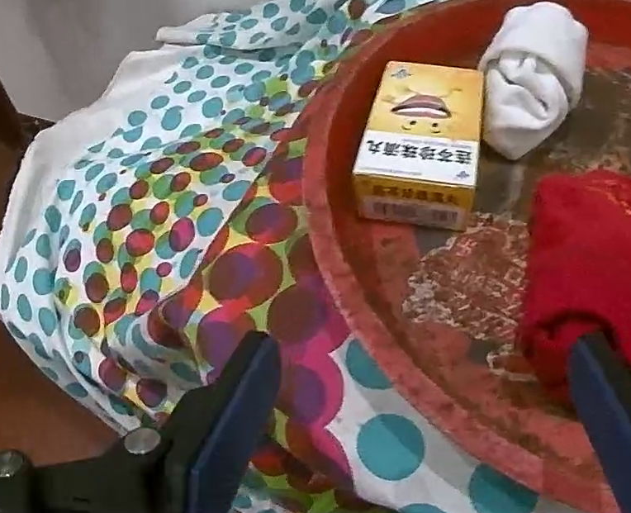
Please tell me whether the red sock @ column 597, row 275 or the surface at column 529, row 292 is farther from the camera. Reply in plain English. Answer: Between the red sock @ column 597, row 275 and the surface at column 529, row 292, the one lying at greater depth is the surface at column 529, row 292.
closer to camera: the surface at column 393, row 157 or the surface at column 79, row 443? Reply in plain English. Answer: Between the surface at column 393, row 157 and the surface at column 79, row 443, the lens is nearest to the surface at column 393, row 157.
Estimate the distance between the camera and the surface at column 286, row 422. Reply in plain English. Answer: From the lens, the surface at column 286, row 422 is about 19.0 cm away.
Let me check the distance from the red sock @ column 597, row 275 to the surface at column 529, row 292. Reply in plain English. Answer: The straight-line distance between the red sock @ column 597, row 275 and the surface at column 529, row 292 is 2.6 cm.
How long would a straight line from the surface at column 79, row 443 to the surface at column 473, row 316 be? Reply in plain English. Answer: A straight line from the surface at column 79, row 443 to the surface at column 473, row 316 would be 86.4 cm long.
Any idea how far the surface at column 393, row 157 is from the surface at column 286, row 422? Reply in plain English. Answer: The distance of the surface at column 393, row 157 from the surface at column 286, row 422 is about 11.5 cm.
